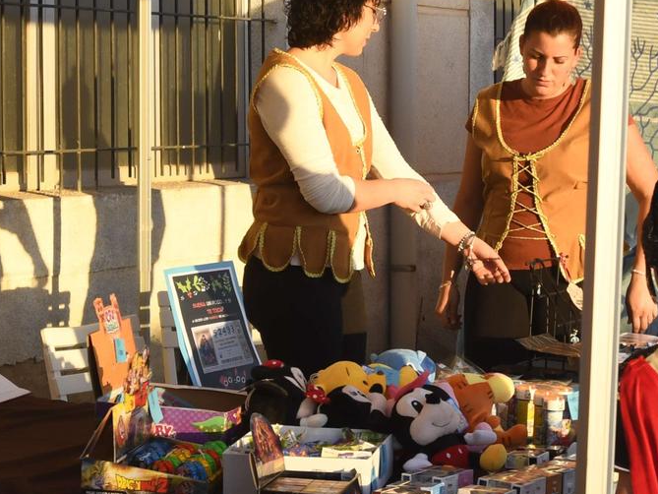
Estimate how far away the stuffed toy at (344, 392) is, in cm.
335.9
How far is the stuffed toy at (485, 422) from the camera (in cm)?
337.6
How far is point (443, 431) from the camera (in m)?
3.227
